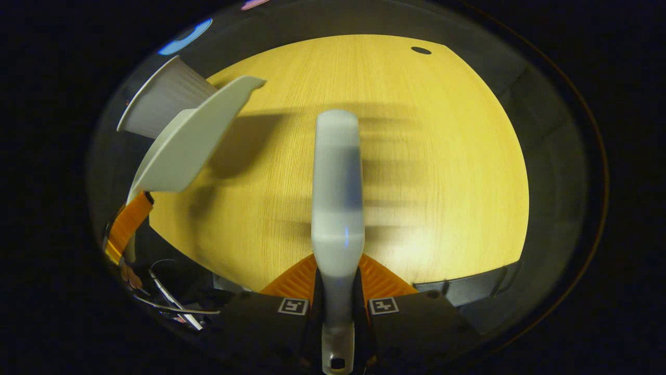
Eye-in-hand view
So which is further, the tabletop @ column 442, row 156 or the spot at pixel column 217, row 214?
The spot at pixel column 217, row 214.
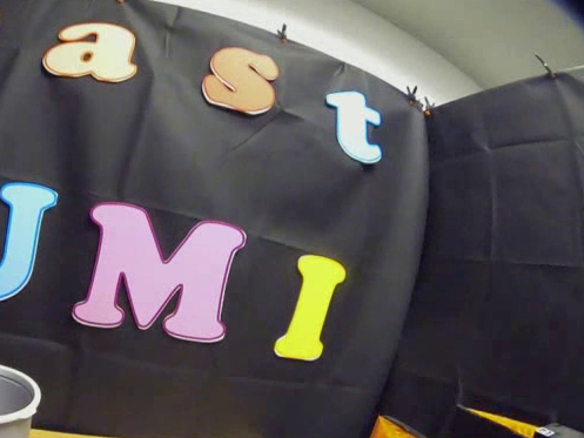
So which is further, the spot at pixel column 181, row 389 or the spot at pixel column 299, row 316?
The spot at pixel column 299, row 316.
